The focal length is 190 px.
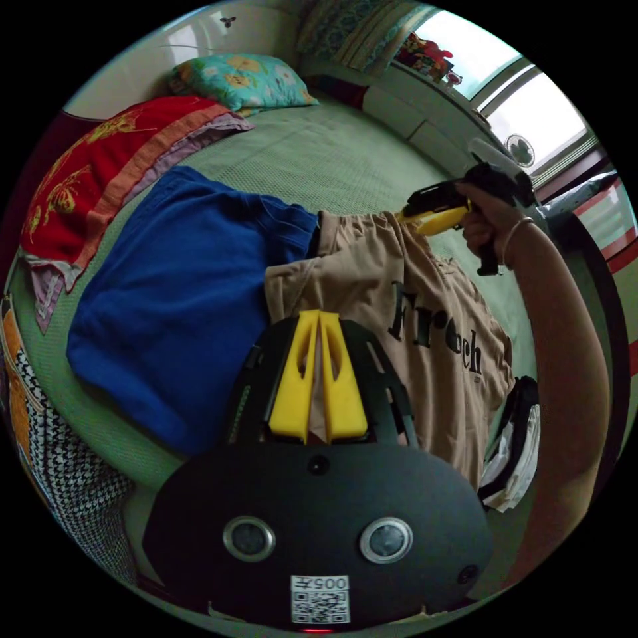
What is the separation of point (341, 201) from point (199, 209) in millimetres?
289

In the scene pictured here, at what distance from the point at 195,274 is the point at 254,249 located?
0.281 feet

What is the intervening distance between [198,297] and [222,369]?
89mm

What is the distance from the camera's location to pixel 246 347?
205 mm

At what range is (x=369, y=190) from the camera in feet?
1.363

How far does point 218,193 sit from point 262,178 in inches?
6.49

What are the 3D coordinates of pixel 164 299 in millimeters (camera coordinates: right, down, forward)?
(-188, -28, 172)

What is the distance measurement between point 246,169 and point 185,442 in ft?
1.660

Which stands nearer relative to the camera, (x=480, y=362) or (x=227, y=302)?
(x=227, y=302)

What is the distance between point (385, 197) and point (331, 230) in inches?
11.59

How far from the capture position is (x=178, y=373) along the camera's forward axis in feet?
0.564

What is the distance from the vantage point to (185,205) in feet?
0.623

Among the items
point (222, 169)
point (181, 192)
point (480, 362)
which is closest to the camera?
point (181, 192)

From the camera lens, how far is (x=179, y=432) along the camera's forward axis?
15.6 cm

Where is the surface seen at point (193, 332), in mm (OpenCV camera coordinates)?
(-149, 10, 183)

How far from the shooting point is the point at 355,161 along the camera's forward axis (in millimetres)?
457

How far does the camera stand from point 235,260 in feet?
0.715

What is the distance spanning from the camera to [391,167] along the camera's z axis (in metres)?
0.537

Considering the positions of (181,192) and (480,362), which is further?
(480,362)

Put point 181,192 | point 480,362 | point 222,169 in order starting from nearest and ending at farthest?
1. point 181,192
2. point 222,169
3. point 480,362

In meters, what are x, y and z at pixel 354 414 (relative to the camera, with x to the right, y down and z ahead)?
(0.012, 0.036, 0.068)

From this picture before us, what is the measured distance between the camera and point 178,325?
17.7cm

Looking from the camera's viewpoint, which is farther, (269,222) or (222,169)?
(222,169)
